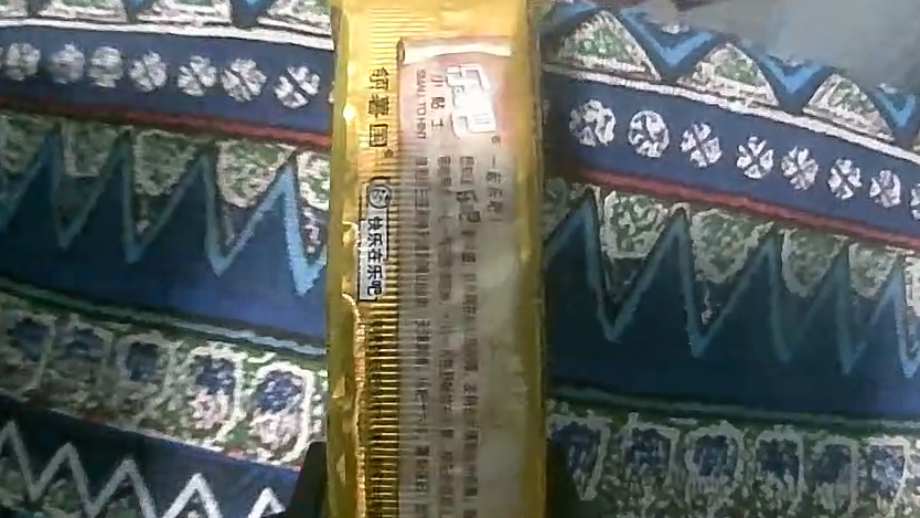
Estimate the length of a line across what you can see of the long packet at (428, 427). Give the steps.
Real size ≈ 3.0 cm
Edge pixels: (327, 427), (545, 427)
Size in pixels = 545 - 327 = 218 px
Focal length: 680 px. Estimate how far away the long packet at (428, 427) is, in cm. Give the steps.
Distance = focal length · real size / size in pixels = 680 · 3.0 / 218 = 9.4 cm
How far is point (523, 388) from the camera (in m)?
0.089
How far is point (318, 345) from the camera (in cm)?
16.2
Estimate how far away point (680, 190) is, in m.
0.158
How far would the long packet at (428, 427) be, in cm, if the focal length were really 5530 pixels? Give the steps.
Distance = focal length · real size / size in pixels = 5530 · 3.0 / 218 = 76.1 cm
